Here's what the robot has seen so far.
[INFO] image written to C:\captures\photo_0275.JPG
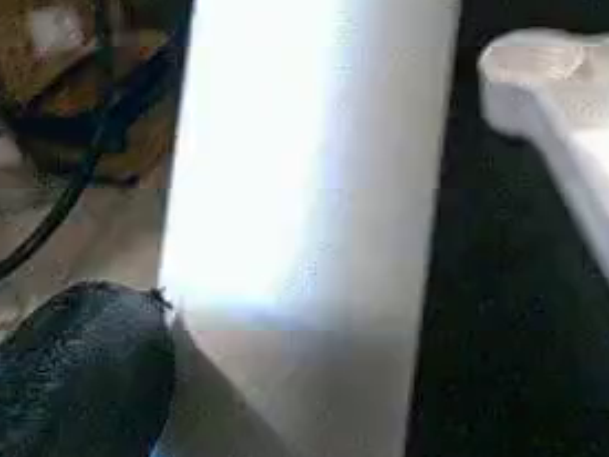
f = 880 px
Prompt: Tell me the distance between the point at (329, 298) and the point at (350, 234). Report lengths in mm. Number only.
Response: 8

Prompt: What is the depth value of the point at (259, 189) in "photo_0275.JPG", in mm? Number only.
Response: 100

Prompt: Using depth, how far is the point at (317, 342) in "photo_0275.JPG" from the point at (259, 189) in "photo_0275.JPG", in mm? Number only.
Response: 18

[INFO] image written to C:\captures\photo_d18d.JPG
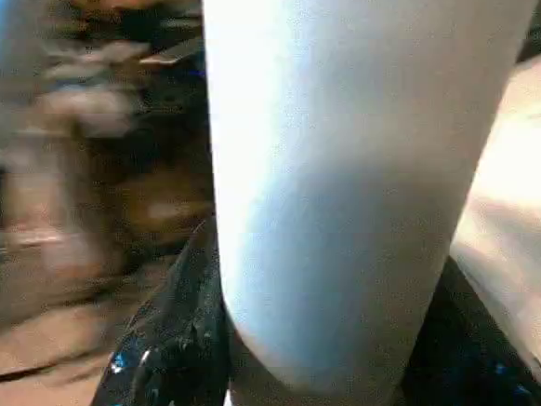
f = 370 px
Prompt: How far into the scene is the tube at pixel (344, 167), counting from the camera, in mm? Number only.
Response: 54

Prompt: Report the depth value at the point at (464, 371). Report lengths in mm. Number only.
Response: 64

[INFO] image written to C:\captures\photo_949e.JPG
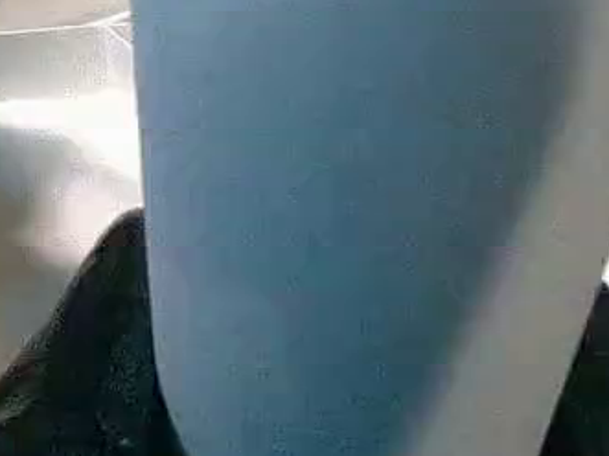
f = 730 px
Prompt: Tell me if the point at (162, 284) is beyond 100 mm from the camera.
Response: No.

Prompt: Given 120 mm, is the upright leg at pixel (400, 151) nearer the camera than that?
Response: Yes.

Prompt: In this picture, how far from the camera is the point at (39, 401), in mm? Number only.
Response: 65

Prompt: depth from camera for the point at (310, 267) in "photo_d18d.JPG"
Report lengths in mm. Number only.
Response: 62

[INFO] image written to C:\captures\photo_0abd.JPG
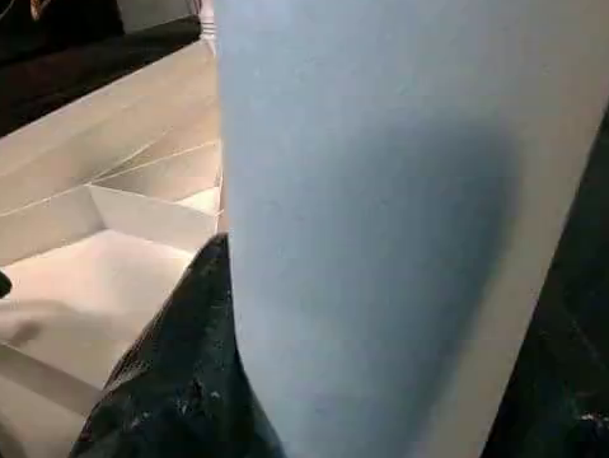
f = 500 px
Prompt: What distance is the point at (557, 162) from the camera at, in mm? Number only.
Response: 51

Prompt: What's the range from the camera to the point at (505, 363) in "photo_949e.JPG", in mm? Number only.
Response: 64

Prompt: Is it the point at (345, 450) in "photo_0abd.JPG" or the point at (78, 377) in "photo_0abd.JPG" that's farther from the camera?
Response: point at (78, 377) in "photo_0abd.JPG"

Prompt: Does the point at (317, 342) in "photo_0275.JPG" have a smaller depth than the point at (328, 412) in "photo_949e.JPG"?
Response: No.

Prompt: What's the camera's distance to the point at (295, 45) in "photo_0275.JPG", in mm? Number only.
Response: 102

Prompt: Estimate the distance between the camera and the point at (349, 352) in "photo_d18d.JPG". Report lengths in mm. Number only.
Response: 70

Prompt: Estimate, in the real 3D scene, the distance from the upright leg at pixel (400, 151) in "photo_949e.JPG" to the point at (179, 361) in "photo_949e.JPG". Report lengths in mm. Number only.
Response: 31

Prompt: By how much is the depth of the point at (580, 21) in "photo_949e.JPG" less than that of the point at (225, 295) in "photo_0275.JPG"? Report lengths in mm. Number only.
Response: 51

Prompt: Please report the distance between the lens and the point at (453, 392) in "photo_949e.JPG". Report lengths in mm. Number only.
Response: 64

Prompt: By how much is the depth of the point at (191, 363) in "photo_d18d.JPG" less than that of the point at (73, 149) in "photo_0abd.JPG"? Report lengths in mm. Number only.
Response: 346

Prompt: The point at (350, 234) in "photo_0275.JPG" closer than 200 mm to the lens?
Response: Yes.

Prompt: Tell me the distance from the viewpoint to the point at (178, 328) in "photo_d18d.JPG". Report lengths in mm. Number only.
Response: 64

